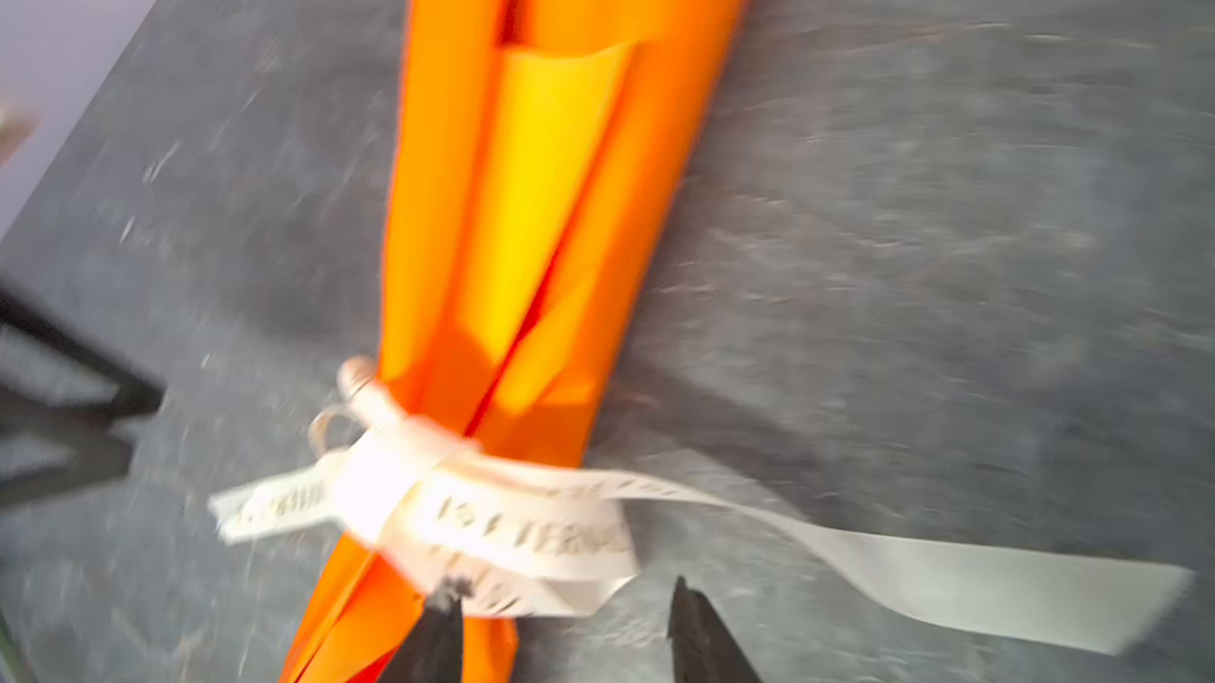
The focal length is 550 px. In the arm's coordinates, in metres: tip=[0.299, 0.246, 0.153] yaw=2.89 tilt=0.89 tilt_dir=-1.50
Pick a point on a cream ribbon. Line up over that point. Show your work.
Cream ribbon: at (494, 524)
Where the gripper would land: (688, 572)
Error right in the picture ~ -0.045 m
Error up in the picture ~ 0.016 m
Picture right, in the arm's axes = (cos(yaw), sin(yaw)) = (cos(2.89), sin(2.89)) = (-0.969, 0.249)
Picture up, in the arm's axes = (-sin(yaw), cos(yaw)) = (-0.249, -0.969)
Move = error right * picture right + error up * picture up = -0.045 * (-0.969, 0.249) + 0.016 * (-0.249, -0.969) = (0.040, -0.027) m
Target = tip + move = (0.299, 0.246) + (0.040, -0.027) = (0.339, 0.219) m
Distance to move = sqrt(0.040**2 + (-0.027)**2) = 0.048 m
Lined up before moving (within 0.02 m)? 0.048 >= 0.02, so no
